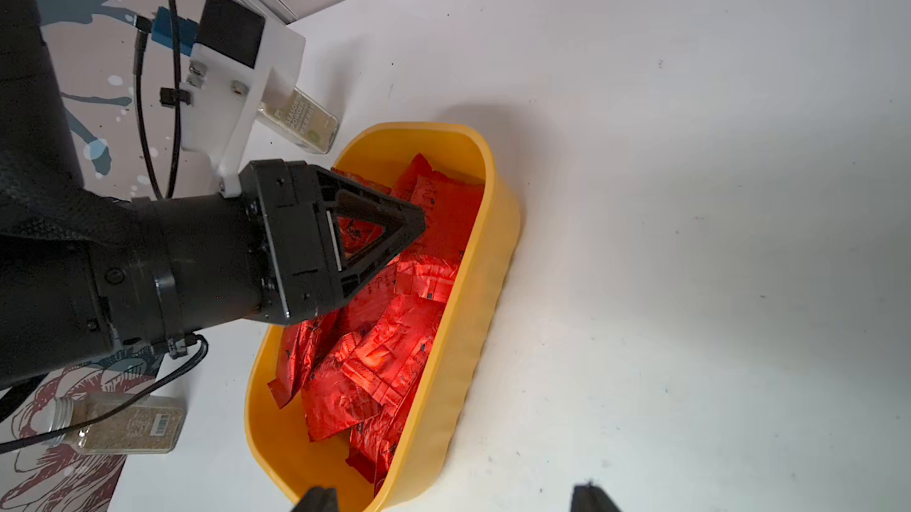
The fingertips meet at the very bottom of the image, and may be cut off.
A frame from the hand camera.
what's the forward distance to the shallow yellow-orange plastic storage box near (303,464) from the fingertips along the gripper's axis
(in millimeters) roughly 144 mm
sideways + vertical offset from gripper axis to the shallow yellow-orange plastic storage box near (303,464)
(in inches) left by 4.1 in, down by 6.3 in
